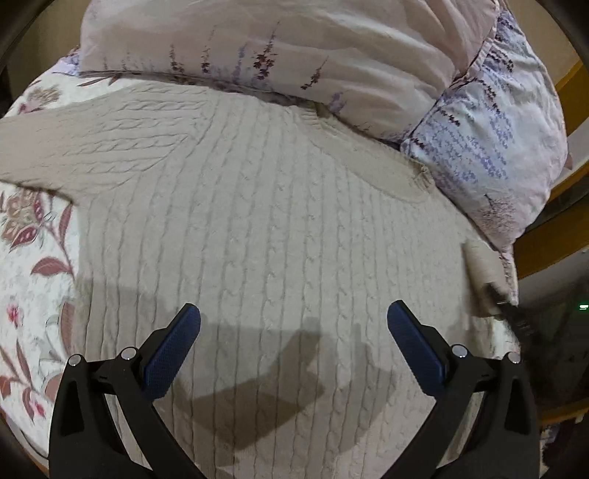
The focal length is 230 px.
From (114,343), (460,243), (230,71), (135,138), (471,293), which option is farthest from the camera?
(460,243)

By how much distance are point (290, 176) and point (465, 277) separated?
27.5 cm

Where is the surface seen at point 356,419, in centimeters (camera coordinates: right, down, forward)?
(4.9, 13.6, 13.0)

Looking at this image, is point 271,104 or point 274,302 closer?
point 274,302

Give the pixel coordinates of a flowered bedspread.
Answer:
(33,276)

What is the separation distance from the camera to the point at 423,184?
28.4 centimetres

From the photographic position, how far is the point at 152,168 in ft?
0.48

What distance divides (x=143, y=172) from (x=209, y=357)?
0.466ft

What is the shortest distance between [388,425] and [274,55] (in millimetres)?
362

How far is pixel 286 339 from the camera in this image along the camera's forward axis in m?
0.14

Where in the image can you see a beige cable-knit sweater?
(276,221)

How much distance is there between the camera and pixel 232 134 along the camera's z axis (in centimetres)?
18.8

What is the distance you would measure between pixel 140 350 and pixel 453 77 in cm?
41.3

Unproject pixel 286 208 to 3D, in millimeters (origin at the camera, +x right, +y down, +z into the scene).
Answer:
(-5, -26, 181)

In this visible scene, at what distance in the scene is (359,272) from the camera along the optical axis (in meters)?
0.18

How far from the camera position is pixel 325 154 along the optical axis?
0.23 meters

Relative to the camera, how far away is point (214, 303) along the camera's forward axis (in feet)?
0.43

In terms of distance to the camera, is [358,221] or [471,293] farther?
[471,293]

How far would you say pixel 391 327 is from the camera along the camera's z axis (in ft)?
0.34
